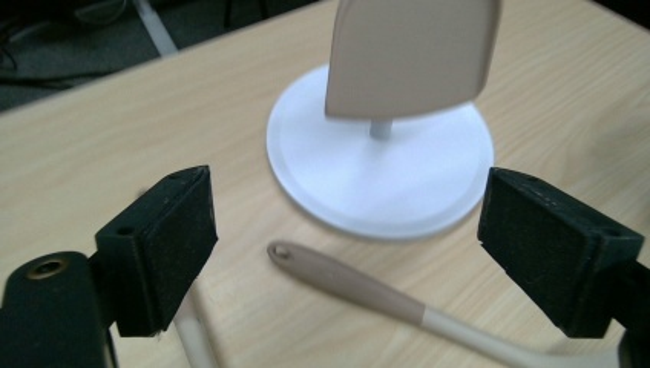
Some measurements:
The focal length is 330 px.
Query: please estimate depth for the point at column 439, row 134
(Unit: cm)
Result: 31.4
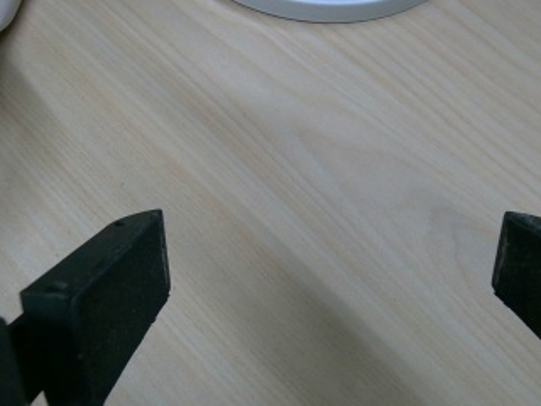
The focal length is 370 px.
Query: please estimate depth for the point at column 394, row 190
(Unit: cm)
Result: 17.3
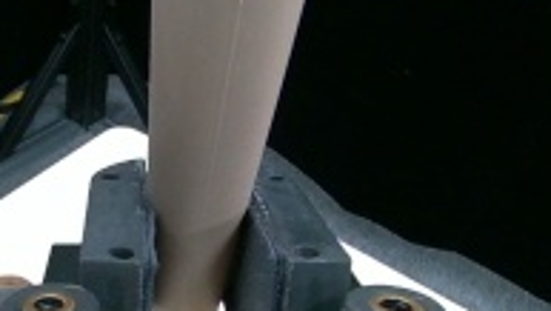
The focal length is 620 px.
Query: please estimate depth for the point at column 358, row 141
(Unit: cm)
Result: 152.2
